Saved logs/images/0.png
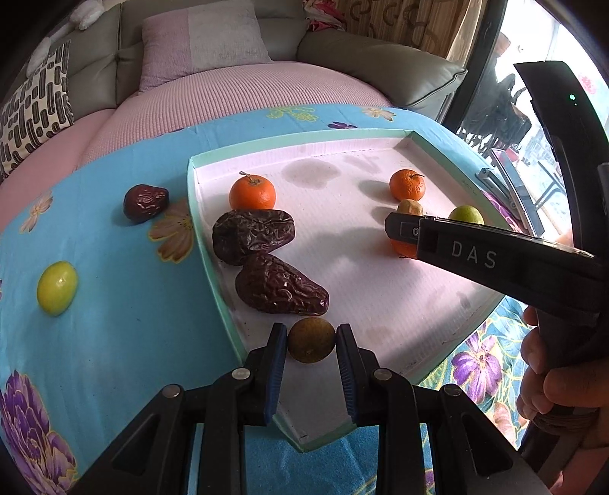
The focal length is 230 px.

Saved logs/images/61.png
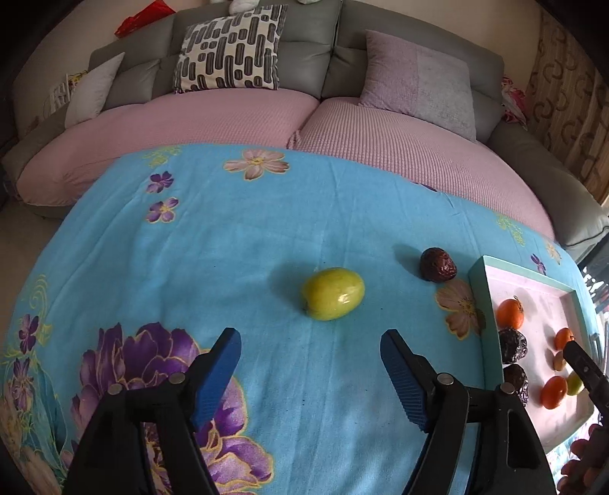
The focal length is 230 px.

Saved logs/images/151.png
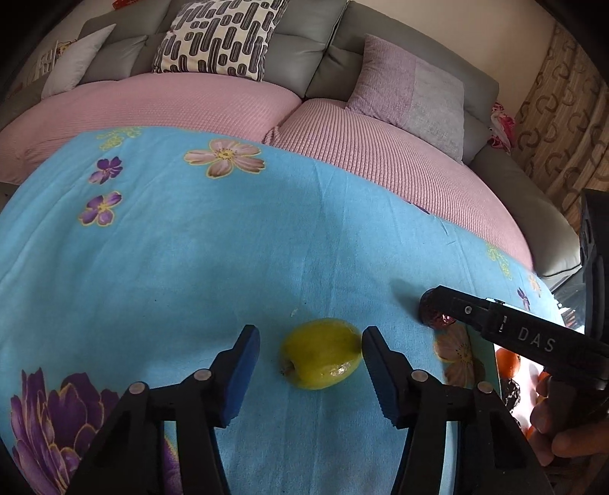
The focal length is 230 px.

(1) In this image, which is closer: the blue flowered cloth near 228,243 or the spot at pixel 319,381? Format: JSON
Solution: {"value": "spot at pixel 319,381"}
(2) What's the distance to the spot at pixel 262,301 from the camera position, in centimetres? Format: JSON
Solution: {"value_cm": 14.6}
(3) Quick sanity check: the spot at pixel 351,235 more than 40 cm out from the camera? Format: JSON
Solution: {"value": false}
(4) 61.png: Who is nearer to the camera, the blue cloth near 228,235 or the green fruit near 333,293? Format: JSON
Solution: {"value": "green fruit"}
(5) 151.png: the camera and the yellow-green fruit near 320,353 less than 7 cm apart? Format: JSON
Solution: {"value": false}
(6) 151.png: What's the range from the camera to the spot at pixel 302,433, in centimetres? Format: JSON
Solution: {"value_cm": 10.5}
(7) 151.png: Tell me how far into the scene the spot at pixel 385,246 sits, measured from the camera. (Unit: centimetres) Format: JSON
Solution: {"value_cm": 21.5}
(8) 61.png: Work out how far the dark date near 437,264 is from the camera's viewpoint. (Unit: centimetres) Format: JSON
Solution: {"value_cm": 19.9}
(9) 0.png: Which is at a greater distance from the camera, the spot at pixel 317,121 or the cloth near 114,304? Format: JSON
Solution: {"value": "spot at pixel 317,121"}
